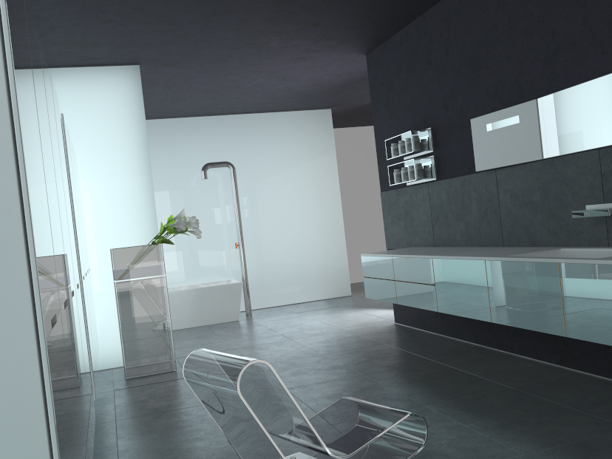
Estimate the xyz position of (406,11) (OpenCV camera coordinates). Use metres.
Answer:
(1.13, -2.46, 7.43)

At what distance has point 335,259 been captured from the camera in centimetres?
1309

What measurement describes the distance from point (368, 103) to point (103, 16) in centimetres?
736

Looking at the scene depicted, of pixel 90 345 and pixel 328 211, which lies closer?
pixel 90 345

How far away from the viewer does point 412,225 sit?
27.5ft

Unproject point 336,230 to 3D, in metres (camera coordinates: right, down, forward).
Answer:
(0.61, 0.02, 13.12)

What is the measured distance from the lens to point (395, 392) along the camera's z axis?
5632 millimetres

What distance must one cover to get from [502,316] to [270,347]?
3.78 meters

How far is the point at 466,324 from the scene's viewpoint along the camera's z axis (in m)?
7.41

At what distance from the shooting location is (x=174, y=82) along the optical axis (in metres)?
9.52

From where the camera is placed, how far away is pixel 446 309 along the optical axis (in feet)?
20.6

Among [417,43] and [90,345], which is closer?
[90,345]

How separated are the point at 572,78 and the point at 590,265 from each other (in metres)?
1.82

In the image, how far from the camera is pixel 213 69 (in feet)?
29.6

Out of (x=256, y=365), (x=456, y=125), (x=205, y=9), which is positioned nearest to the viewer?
(x=256, y=365)

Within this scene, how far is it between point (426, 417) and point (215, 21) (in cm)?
461

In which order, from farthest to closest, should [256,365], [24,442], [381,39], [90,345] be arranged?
[381,39]
[90,345]
[256,365]
[24,442]

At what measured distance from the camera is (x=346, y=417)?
4.07 m

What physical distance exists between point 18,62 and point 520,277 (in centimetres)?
410

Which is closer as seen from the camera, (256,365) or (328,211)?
(256,365)

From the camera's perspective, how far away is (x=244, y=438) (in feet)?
11.9

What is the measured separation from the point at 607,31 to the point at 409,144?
121 inches

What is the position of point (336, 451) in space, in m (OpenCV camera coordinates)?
(0.17, 1.25, 3.68)
